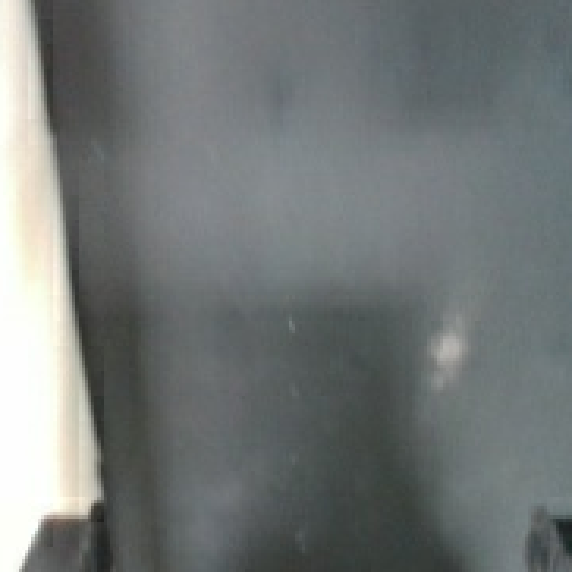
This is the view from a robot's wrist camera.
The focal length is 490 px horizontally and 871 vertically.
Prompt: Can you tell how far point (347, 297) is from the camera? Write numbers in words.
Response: Twelve centimetres.

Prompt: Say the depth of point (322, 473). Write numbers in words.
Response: Fourteen centimetres.

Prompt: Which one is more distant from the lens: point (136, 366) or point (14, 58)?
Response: Point (136, 366).

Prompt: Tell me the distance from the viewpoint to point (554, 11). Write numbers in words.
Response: Eleven centimetres.

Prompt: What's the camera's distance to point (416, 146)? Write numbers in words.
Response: Eleven centimetres.

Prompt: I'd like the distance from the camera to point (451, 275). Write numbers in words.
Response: Twelve centimetres.

